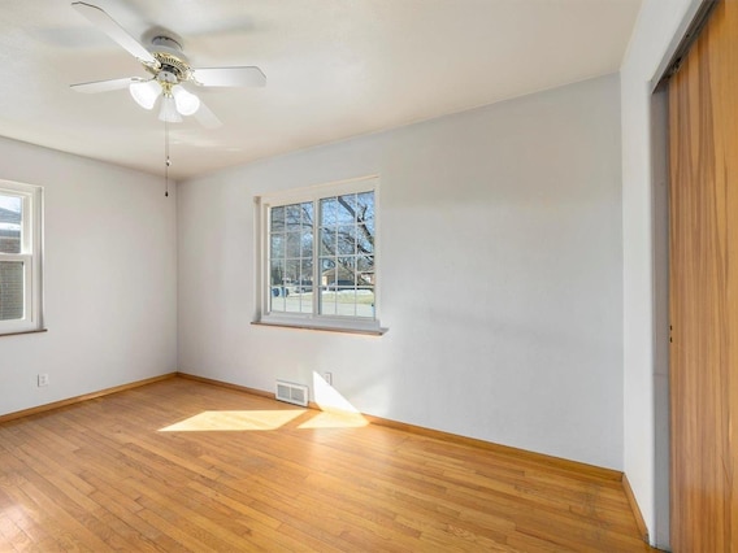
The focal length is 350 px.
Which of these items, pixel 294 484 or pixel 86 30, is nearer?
pixel 86 30

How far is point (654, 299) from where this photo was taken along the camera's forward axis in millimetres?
1682

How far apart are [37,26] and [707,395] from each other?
10.7 ft

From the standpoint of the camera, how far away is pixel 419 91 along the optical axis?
2.43 m

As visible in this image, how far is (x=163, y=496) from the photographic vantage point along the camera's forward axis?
1.99 m

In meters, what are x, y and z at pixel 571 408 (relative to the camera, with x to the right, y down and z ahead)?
(1.32, 0.87, 2.38)

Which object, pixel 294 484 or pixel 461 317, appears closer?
pixel 294 484

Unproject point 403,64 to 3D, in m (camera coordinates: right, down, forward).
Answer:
(0.20, -1.27, 2.11)

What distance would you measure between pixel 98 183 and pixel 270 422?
3.13 metres

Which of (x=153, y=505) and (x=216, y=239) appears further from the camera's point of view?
(x=216, y=239)

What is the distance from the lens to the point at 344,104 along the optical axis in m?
2.58

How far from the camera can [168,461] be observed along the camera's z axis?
2381mm

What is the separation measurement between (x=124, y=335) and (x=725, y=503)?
4.77 meters

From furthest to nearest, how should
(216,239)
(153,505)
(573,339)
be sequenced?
1. (216,239)
2. (573,339)
3. (153,505)

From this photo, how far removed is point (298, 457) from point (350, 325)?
126 centimetres

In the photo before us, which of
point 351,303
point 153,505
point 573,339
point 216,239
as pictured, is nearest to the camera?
point 153,505

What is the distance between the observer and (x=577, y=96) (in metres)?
2.37

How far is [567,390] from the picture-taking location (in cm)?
239

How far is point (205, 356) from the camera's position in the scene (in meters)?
4.20

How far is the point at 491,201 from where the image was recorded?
2.63 metres

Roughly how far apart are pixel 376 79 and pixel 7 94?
249cm

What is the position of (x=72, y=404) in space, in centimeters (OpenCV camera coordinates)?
(-302, 130, 339)

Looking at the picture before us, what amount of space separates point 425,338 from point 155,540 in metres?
2.09
